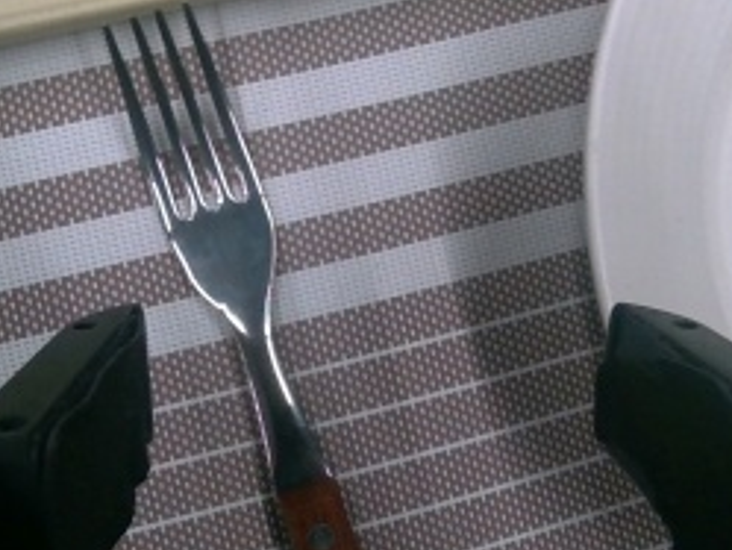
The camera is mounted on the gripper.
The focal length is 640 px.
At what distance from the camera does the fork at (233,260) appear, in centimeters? 14.5 cm
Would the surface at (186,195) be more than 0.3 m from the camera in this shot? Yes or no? No
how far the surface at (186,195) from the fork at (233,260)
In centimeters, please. 1.9 cm
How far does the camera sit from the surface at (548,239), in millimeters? 160 mm
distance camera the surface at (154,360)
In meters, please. 0.143 m
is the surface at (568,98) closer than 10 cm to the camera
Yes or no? No
